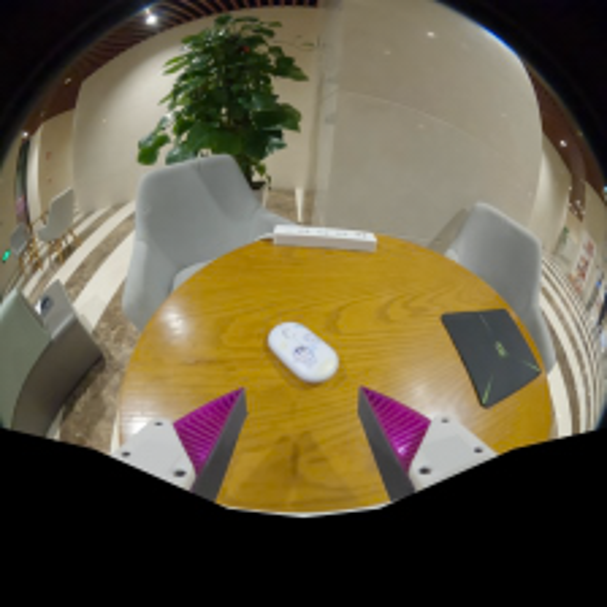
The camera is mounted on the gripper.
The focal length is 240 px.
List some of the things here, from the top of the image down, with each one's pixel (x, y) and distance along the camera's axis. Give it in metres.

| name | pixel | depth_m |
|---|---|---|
| gray chair | [191, 215] | 0.891 |
| white power strip | [283, 234] | 0.509 |
| white computer mouse | [302, 350] | 0.298 |

